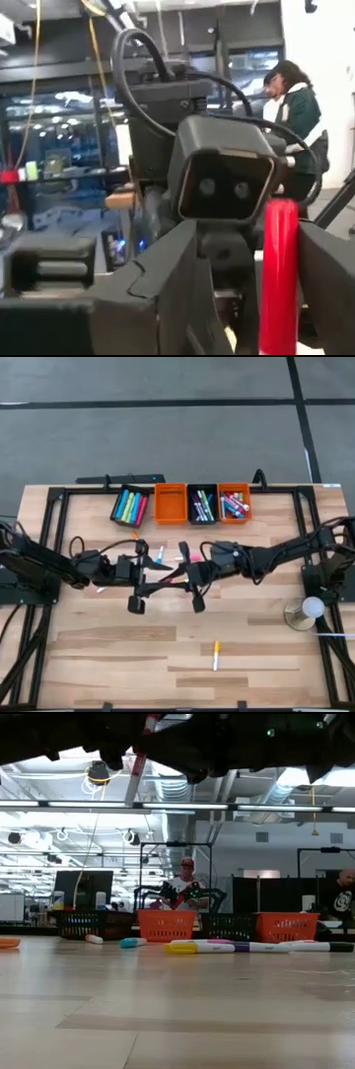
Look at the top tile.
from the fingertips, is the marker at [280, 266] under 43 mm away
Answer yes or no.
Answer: Yes
